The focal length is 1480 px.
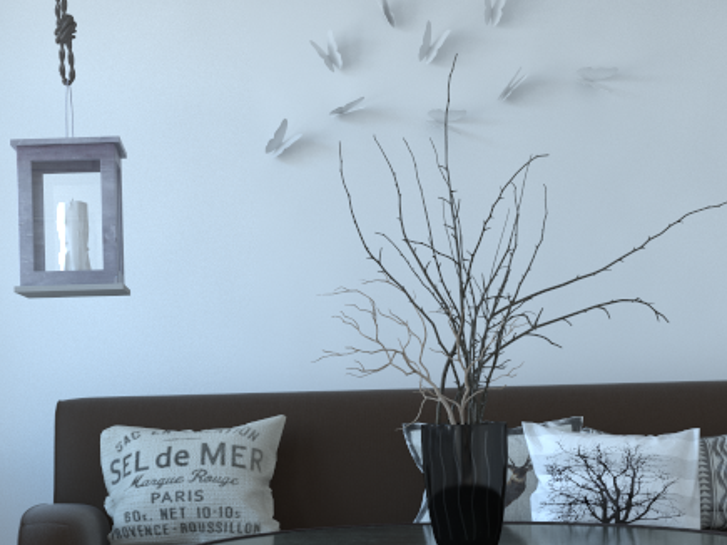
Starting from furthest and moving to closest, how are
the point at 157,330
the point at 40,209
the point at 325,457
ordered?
the point at 157,330 > the point at 325,457 > the point at 40,209

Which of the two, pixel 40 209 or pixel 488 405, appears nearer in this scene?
pixel 40 209

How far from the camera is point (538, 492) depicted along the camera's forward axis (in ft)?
12.8

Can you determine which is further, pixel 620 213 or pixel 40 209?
pixel 620 213

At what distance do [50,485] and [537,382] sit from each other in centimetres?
148

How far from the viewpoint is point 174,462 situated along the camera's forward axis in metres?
3.91

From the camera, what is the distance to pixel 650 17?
4513 millimetres

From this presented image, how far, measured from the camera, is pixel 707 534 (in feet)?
11.1

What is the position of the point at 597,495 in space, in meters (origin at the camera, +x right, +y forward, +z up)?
(0.59, 3.81, -0.57)

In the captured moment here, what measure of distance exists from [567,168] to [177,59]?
120 cm

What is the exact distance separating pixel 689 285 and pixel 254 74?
1.42 m

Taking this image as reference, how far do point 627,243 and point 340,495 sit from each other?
3.77ft

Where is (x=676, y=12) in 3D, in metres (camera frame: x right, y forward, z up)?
(0.90, 4.52, 0.75)

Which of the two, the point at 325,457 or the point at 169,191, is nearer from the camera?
the point at 325,457

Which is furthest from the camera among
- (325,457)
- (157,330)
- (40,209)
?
(157,330)

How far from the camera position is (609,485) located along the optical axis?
3821 millimetres

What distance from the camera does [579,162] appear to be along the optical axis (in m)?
4.48

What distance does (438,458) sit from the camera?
306 centimetres

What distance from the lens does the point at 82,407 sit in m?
4.15

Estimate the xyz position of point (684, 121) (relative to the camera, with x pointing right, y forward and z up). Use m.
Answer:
(0.93, 4.49, 0.44)

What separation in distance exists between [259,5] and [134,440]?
1379 mm

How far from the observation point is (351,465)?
4110mm

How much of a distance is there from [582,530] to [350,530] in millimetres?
547
